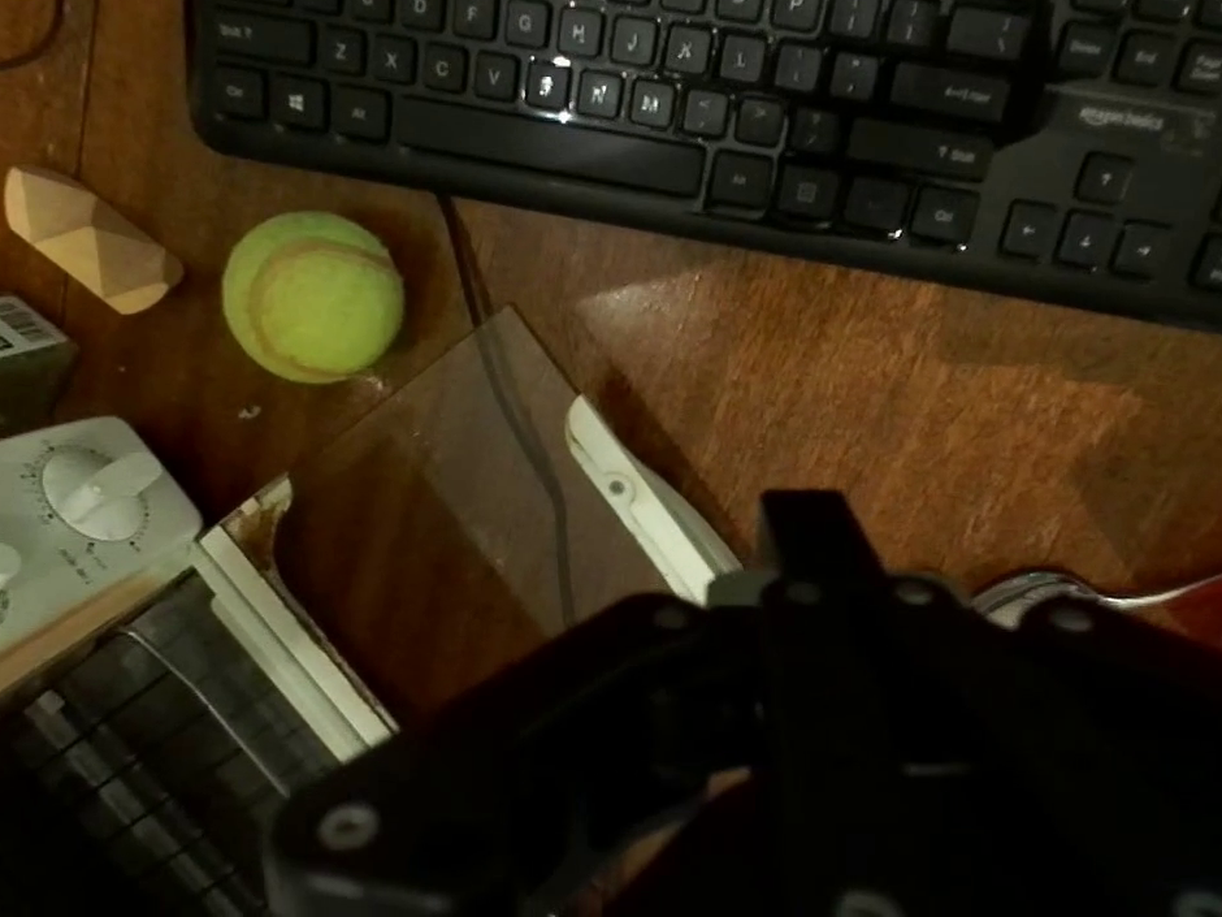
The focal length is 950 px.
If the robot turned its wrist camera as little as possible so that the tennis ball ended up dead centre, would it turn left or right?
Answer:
left
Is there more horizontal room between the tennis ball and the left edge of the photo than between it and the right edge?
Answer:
no
